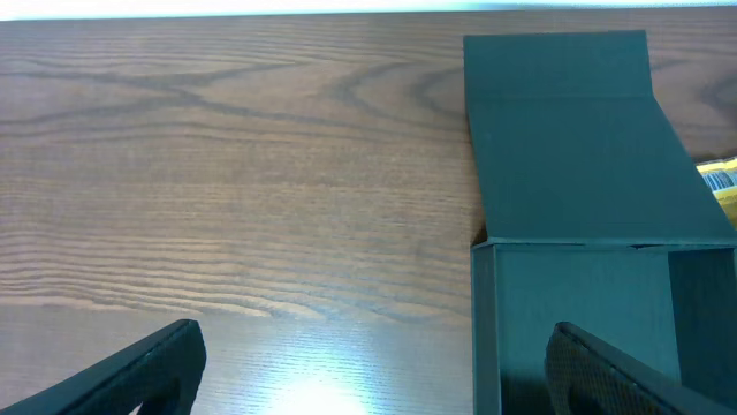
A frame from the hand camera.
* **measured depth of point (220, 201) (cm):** 42.0
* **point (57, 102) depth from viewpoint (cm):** 45.5
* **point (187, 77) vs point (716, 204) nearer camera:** point (716, 204)
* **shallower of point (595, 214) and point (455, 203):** point (595, 214)
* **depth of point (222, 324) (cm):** 39.9
